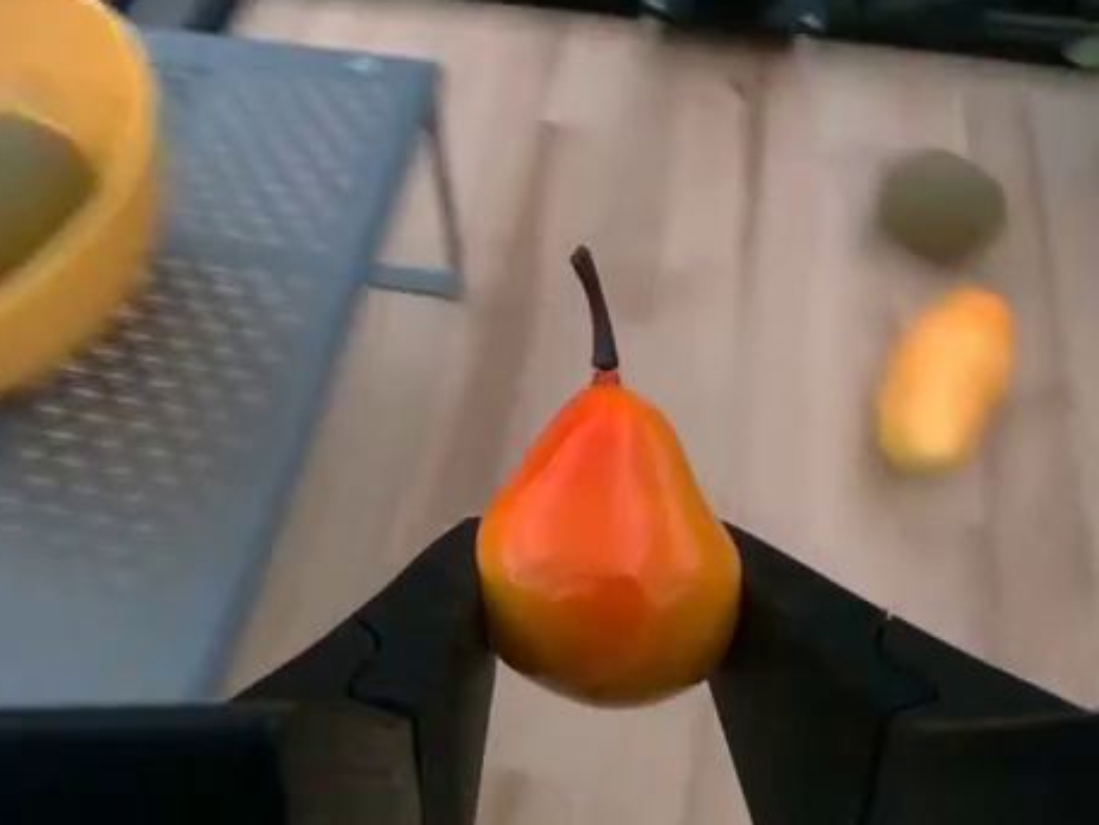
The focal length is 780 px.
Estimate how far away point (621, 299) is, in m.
0.45
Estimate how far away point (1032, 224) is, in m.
0.47
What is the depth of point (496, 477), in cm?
39.9
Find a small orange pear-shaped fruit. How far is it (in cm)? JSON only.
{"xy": [609, 564], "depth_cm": 7.6}
